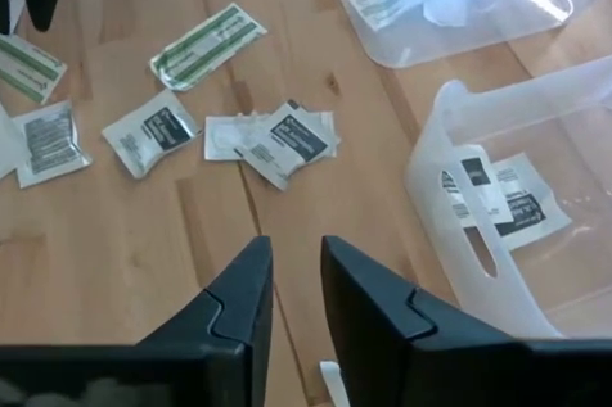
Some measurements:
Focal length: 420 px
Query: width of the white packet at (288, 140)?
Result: 2.1 inches
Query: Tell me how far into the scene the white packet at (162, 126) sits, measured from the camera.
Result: 11.6 inches
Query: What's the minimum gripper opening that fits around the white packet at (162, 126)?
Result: 2.2 inches
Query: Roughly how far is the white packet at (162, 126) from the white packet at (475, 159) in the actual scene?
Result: 8.5 inches
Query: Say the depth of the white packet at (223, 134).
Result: 11.6 inches
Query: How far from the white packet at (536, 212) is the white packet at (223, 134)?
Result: 8.3 inches
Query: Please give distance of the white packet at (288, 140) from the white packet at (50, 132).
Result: 6.6 inches
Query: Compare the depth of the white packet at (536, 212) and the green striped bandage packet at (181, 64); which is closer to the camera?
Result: the white packet
